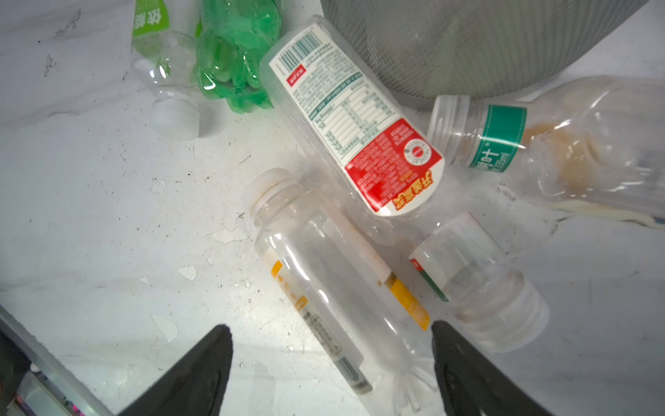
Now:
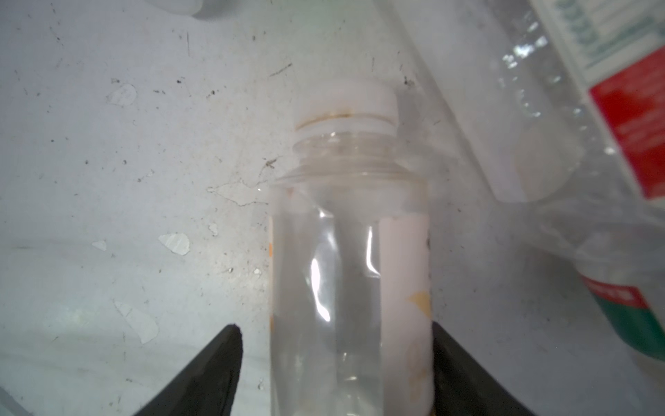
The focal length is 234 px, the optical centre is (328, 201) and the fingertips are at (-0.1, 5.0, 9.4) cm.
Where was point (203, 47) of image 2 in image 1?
[202, 152]
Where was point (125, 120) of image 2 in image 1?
[159, 201]
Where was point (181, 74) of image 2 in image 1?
[190, 169]
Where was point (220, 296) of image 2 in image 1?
[214, 304]
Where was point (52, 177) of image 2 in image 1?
[118, 240]
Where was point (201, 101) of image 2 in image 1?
[201, 183]
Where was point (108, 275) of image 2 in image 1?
[148, 298]
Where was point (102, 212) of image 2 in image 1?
[146, 258]
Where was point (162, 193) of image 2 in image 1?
[180, 242]
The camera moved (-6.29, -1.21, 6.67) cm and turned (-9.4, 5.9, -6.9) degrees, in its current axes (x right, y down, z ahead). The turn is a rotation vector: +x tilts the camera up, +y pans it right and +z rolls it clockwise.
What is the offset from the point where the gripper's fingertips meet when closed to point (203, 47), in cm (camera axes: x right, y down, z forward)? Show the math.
Same point in image 1: (202, 152)
Lens distortion: small
With the camera's turn undone = (202, 152) rotated by (9.4, -5.9, 6.9) degrees = (171, 87)
Disparity in y = 87 - 47 = 40 px
Pixels from centre = 87 - 201 = -114 px
Depth = (focal length * move down - pixels from centre * move ahead) / disparity = (234 * (-1.21) - (-114) * 6.67) / 40 = (-283.14 - (-760.38)) / 40 = 477.24 / 40 = 11.9 cm
Right of the camera ~ -6.4 cm
Down from the camera ~ -7.3 cm
Offset = (right, down, depth) - fingertips = (-6.4, -7.3, 11.9) - (-0.1, 5.0, 9.4) = (-6.3, -12.3, 2.5) cm
Between the fingers? no
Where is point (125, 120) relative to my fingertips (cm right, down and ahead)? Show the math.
Same point in image 1: (159, 201)
Lens distortion: small, but non-square pixels can throw off triangulation
Depth by eye ~ 13.2 cm
Right of the camera ~ -11.5 cm
Down from the camera ~ -4.3 cm
Offset = (right, down, depth) - fingertips = (-11.5, -4.3, 13.2) - (-0.1, 5.0, 9.4) = (-11.4, -9.3, 3.8) cm
Between the fingers? no
